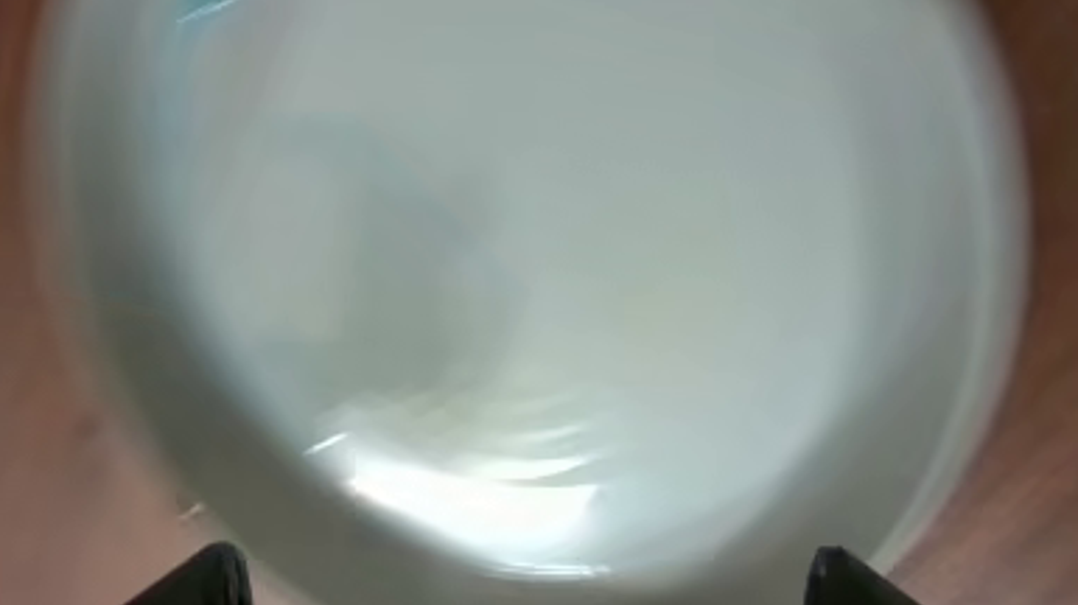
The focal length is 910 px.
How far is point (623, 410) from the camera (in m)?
0.190
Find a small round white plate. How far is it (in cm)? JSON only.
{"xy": [525, 155], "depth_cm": 18.2}
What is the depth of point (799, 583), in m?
0.187
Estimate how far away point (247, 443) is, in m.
0.217
